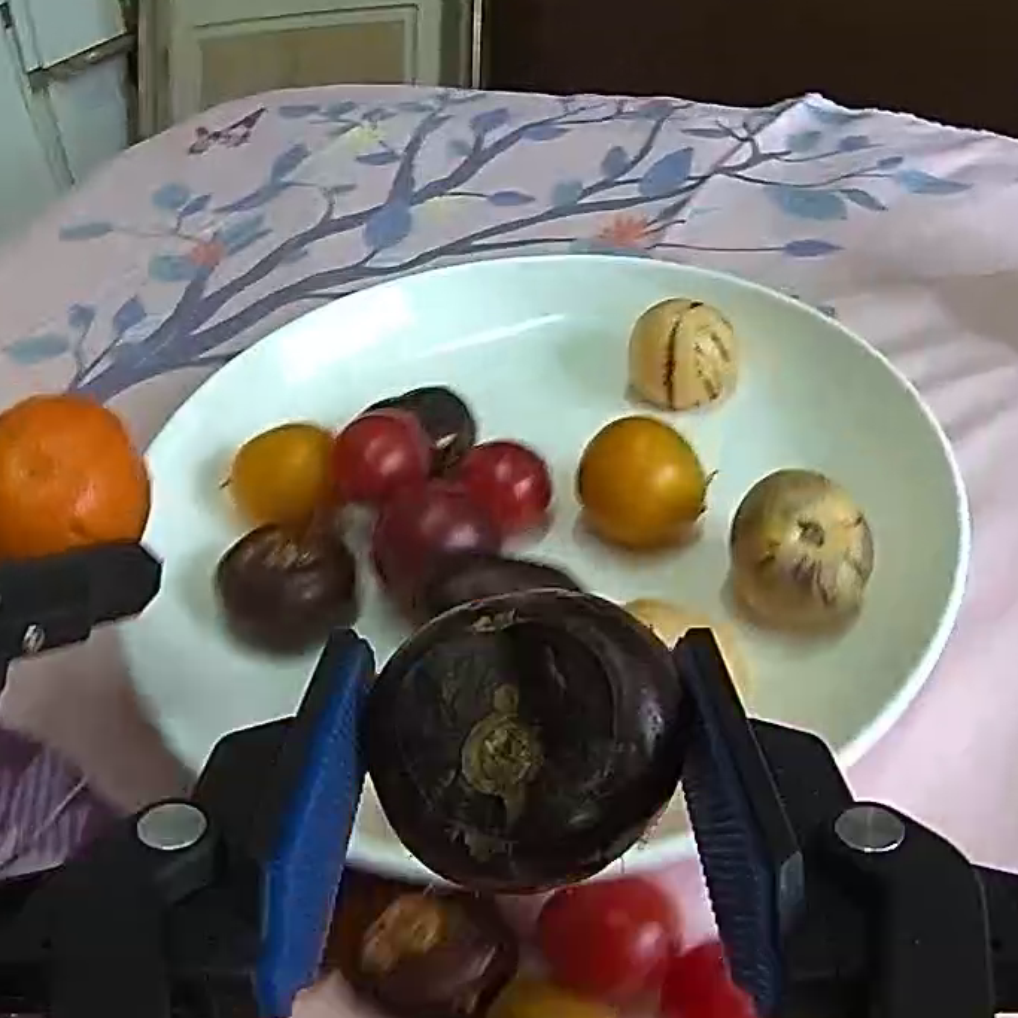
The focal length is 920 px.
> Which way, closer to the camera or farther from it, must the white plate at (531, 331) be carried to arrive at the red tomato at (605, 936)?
closer
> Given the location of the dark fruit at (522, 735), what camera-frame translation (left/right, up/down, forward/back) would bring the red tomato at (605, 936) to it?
left by 16 mm, up by 64 mm and back by 58 mm
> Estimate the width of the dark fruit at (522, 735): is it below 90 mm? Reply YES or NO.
YES
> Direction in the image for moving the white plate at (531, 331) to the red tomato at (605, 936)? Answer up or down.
down
